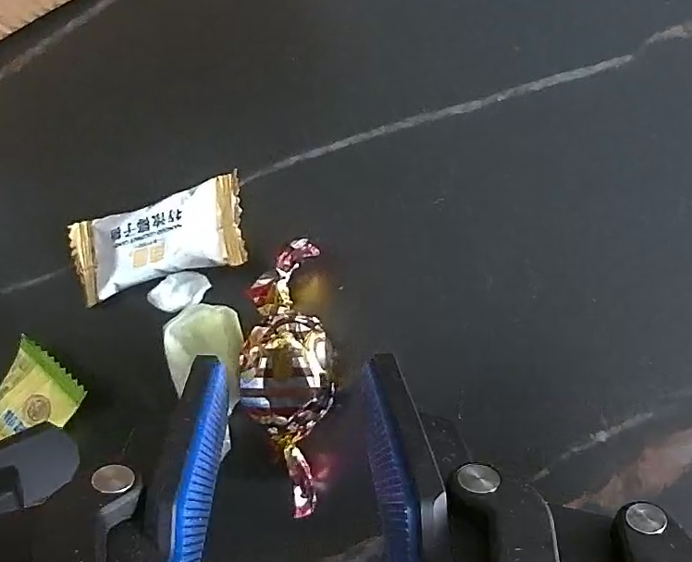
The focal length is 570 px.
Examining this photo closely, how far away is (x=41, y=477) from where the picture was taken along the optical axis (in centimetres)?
11.9

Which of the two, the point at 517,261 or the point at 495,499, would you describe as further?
the point at 517,261

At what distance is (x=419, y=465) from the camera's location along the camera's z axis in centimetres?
8.6

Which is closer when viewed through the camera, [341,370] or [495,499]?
[495,499]

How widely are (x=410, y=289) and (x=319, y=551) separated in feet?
0.225

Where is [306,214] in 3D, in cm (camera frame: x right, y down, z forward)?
(-1.0, -1.7, 15.0)

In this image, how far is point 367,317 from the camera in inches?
5.53

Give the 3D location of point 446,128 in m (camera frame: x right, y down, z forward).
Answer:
(0.027, -0.040, 0.146)

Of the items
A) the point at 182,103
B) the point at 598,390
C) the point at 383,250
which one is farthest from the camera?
the point at 182,103

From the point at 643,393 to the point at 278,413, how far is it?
0.085 m

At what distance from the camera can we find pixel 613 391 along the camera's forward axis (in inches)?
4.80

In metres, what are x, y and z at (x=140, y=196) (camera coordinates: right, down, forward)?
(-0.063, -0.025, 0.165)

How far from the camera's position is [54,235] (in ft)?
0.560

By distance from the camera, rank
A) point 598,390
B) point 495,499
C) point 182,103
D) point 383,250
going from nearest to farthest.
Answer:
point 495,499, point 598,390, point 383,250, point 182,103

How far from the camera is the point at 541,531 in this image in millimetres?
70

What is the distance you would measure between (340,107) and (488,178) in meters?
0.047

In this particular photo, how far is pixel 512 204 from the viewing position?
13.8 cm

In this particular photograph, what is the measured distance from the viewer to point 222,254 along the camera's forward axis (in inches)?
5.76

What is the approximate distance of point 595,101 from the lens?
0.138 metres

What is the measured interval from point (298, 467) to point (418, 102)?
3.95 inches

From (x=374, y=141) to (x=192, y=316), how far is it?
6.6 centimetres

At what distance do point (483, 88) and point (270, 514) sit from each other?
4.91 inches

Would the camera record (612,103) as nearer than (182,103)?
Yes
